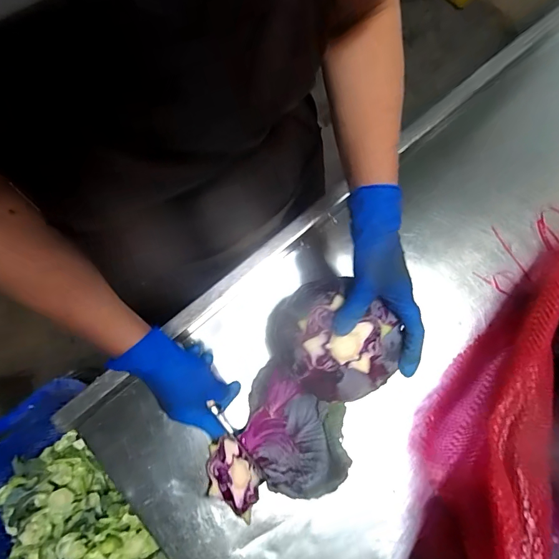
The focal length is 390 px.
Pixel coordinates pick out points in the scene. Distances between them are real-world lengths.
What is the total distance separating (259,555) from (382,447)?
0.201 metres

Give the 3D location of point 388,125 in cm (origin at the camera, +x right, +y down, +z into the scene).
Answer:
(10.6, -15.0, 37.5)

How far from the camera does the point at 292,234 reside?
1.690 feet

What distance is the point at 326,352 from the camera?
0.393m

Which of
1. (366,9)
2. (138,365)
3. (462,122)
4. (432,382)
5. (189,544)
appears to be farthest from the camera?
(462,122)

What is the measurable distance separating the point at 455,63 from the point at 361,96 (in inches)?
65.64

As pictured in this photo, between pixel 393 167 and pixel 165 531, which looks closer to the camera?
pixel 393 167

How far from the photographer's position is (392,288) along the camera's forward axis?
38.4 centimetres

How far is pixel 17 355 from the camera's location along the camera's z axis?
1.245 m

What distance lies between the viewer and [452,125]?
1.945ft

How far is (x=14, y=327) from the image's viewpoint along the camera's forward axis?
1289 millimetres

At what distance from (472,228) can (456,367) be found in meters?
0.197

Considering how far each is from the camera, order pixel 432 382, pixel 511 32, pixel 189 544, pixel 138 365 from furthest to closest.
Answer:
pixel 511 32
pixel 432 382
pixel 189 544
pixel 138 365

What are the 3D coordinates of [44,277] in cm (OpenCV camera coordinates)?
(-20.8, -0.2, 34.1)

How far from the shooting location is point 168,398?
0.419 metres

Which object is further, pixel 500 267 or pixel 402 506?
pixel 500 267

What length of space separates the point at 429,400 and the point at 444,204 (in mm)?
280

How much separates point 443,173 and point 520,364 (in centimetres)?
29.8

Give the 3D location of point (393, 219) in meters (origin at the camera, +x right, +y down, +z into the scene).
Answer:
(0.113, -0.059, 0.382)

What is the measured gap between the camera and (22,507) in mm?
844

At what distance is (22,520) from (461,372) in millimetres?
918

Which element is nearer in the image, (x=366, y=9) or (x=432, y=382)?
(x=366, y=9)

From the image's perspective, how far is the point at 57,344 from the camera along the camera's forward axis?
1.271 m
